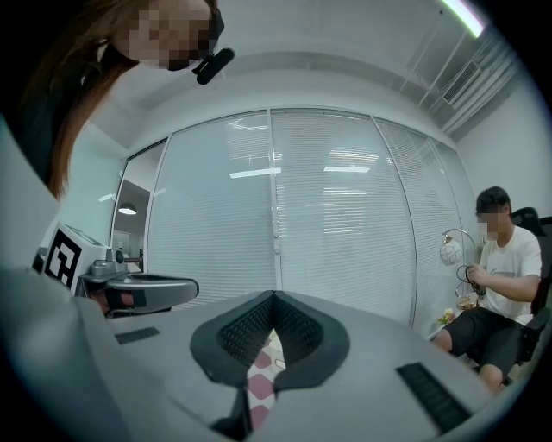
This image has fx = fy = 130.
Operator: Give the 3D distance separating the spot at pixel 307,119 and the spot at pixel 186,124. Roughly is fine.
Robot: 126 centimetres
Operator: Depth ordering question: the spot at pixel 199,281 in front of the spot at pixel 173,151 relative to the camera?
Robot: yes
Operator: Tell me the distance from the viewpoint to the spot at pixel 238,161. Roughly is fine.
Robot: 90 centimetres
Operator: The spot at pixel 321,247 and the spot at pixel 186,124: which one is nearer to the camera?
Robot: the spot at pixel 321,247
Operator: How much distance separates the camera from the spot at pixel 307,119? Roughly is fine.
Robot: 98 centimetres
